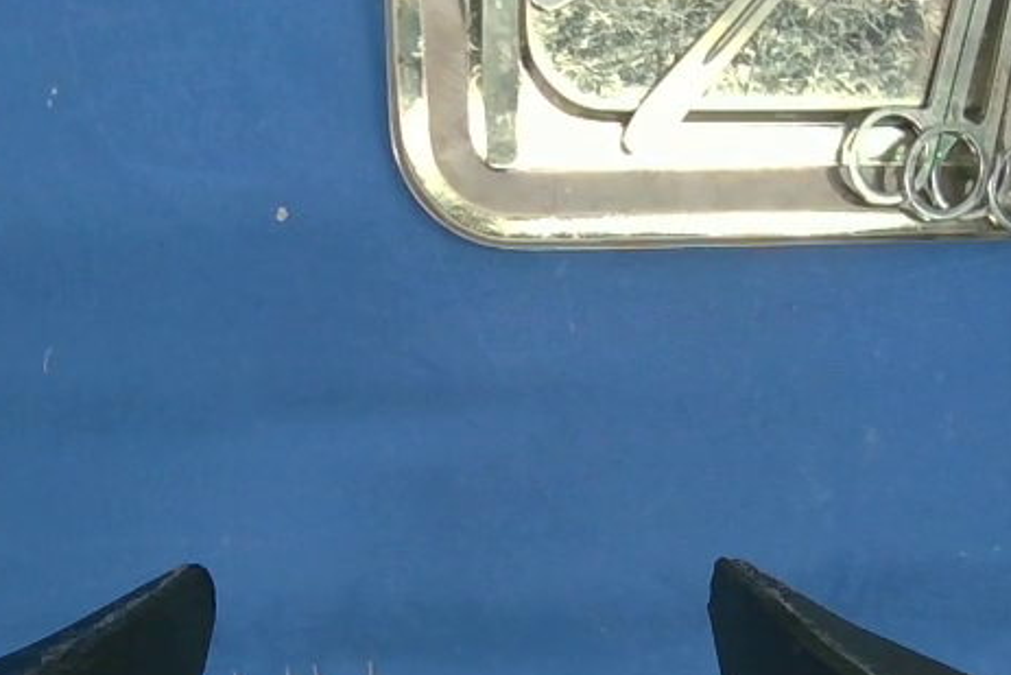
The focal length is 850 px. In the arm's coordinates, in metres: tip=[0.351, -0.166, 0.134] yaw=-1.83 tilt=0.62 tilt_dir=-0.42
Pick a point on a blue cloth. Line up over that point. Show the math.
Blue cloth: pixel (464, 466)
Spot straight below the gripper: (437, 432)
Error right in the picture ≈ 0.008 m
Error up in the picture ≈ -0.010 m
Picture right, in the arm's axes = (cos(yaw), sin(yaw)) = (cos(-1.83), sin(-1.83)) = (-0.256, -0.967)
Picture up, in the arm's axes = (-sin(yaw), cos(yaw)) = (0.967, -0.256)
Move = error right × picture right + error up × picture up = 0.008 × (-0.256, -0.967) + (-0.010) × (0.967, -0.256) = (-0.012, -0.005) m
New position = tip + move = (0.351, -0.166) + (-0.012, -0.005) = (0.339, -0.171) m
Distance to move = √((-0.012)² + (-0.005)²) = 0.013 m
Already lined up (within 0.02 m)? 0.013 < 0.02, so yes
